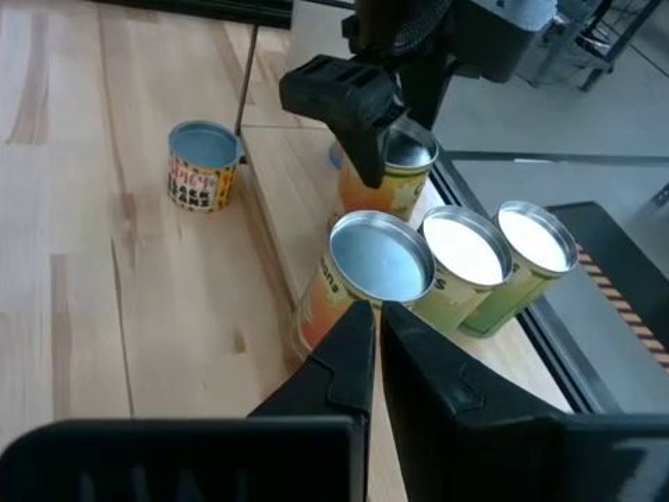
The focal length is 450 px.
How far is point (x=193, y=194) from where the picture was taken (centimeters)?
around 41.0cm
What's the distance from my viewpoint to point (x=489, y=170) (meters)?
around 2.245m
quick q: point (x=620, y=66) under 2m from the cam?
no
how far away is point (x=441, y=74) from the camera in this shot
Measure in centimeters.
around 31.6cm
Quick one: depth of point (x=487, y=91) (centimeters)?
around 280.3cm
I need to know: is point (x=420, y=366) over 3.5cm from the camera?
yes
